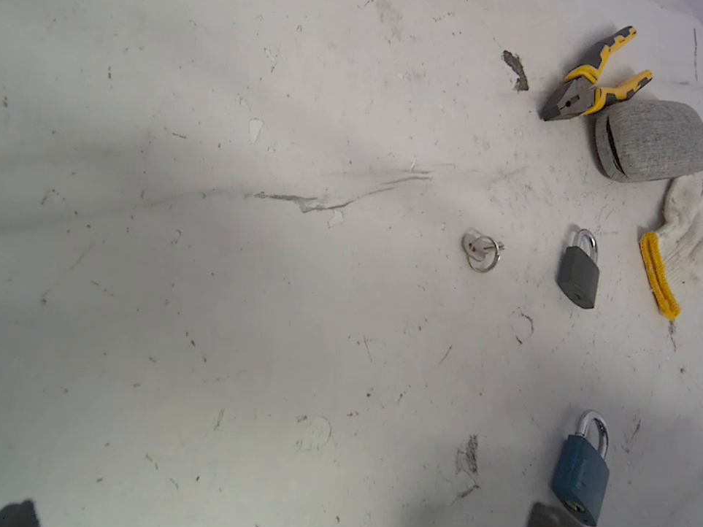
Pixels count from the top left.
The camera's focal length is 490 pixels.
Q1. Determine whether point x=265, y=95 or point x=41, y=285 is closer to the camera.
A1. Point x=41, y=285.

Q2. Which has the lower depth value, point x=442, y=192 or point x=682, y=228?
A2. Point x=442, y=192.

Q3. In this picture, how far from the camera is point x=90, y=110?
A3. About 0.173 m.

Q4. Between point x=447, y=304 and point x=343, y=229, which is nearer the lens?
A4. Point x=343, y=229.

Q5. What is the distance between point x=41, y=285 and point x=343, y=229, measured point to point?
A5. About 0.135 m.

